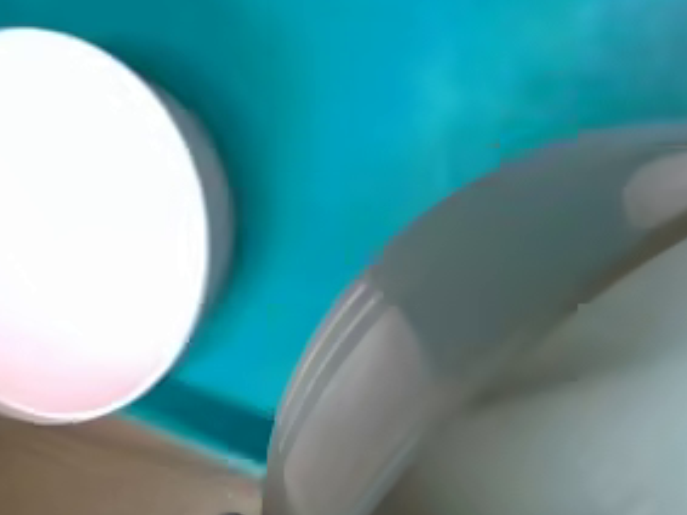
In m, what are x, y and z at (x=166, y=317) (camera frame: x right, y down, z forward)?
(-0.059, 0.020, 0.255)

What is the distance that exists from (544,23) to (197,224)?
0.371ft

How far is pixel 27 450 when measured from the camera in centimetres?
30.9

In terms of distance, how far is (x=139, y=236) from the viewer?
0.259 m

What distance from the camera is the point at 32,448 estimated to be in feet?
1.009

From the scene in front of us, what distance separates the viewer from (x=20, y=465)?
1.022 ft

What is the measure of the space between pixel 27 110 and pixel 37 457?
14.4 cm

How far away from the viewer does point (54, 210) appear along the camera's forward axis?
26.8 cm

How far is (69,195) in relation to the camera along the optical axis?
0.872ft

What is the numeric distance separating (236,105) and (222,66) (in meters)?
0.014

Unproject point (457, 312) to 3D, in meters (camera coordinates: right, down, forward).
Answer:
(0.011, 0.005, 0.080)

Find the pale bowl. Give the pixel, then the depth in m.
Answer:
(632, 397), 0.125 m

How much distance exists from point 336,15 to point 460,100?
4.6 cm

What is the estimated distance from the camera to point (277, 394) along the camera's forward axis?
0.270 metres

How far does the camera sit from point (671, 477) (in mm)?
128

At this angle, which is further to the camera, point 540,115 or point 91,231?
point 91,231

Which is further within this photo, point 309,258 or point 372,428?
point 309,258
